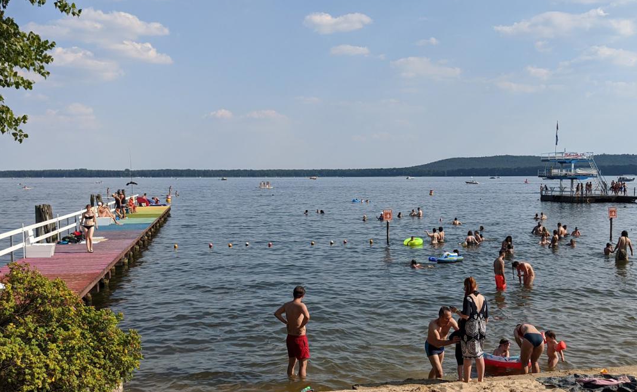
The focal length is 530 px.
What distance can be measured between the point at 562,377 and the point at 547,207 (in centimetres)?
5939

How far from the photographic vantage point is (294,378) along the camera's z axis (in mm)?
11120

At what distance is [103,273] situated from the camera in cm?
1725

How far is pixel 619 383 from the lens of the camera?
8.54 meters

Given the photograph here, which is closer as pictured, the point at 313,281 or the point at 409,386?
the point at 409,386

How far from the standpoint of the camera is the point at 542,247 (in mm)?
30666

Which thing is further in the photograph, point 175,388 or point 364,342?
point 364,342

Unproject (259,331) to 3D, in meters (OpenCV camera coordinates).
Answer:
(-1.63, 3.75, 14.69)

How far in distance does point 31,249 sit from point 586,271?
74.1 ft

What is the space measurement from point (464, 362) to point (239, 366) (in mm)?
5264

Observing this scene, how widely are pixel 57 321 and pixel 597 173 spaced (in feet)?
246

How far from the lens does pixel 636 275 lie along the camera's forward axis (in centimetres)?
2174

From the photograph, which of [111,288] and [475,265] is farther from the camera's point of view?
[475,265]

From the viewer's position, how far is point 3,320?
22.5ft

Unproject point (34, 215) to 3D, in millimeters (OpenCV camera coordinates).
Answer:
(-33062, 2234, 62977)

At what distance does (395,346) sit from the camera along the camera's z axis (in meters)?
13.1

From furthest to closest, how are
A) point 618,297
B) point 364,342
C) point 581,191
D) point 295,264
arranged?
point 581,191 > point 295,264 > point 618,297 > point 364,342

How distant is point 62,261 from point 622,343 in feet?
57.6

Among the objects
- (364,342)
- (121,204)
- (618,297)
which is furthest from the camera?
(121,204)

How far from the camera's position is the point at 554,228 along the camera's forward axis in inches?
1644

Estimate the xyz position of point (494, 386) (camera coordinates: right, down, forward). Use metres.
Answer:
(3.02, 3.28, 8.94)

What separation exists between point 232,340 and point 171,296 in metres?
6.15

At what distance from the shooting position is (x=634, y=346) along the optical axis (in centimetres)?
1274
